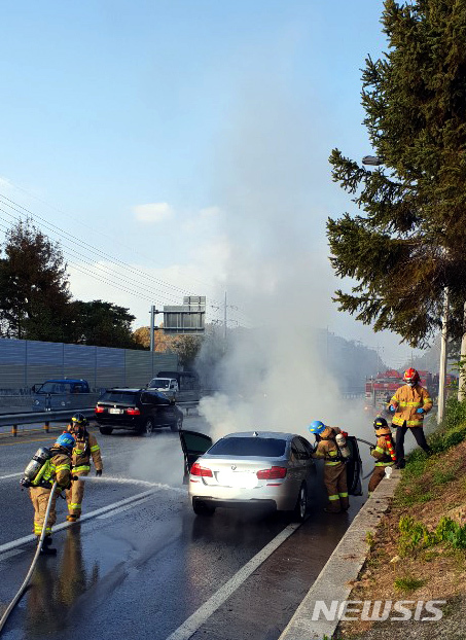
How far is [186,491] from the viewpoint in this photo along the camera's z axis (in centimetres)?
1280

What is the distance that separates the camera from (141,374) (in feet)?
170

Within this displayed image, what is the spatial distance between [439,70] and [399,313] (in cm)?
523

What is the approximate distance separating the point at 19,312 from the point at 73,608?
55.0 metres

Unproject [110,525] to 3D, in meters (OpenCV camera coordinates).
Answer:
(-1.65, 2.76, 9.85)

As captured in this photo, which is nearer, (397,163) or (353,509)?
(353,509)

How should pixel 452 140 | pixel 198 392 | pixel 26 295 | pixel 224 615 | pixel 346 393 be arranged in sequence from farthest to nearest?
pixel 26 295
pixel 198 392
pixel 346 393
pixel 452 140
pixel 224 615

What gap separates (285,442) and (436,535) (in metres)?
4.14

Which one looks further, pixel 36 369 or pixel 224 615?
pixel 36 369

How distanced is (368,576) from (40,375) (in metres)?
34.3

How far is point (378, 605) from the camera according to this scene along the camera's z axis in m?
5.38

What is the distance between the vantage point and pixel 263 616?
20.0ft

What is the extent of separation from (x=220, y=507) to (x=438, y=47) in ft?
30.2

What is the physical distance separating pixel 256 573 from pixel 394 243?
359 inches

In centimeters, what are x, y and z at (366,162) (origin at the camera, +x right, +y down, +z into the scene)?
(305, -360, 1672)

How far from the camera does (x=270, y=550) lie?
8609mm

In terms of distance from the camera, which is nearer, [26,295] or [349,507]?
[349,507]

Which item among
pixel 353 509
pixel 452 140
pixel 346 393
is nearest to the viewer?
pixel 353 509

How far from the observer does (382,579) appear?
19.8 ft

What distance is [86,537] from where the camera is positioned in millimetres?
9062

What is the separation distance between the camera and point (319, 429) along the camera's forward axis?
1128 cm

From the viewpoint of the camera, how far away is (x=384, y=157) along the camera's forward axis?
50.9ft

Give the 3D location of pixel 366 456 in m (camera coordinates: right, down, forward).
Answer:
(3.47, 3.54, 19.00)
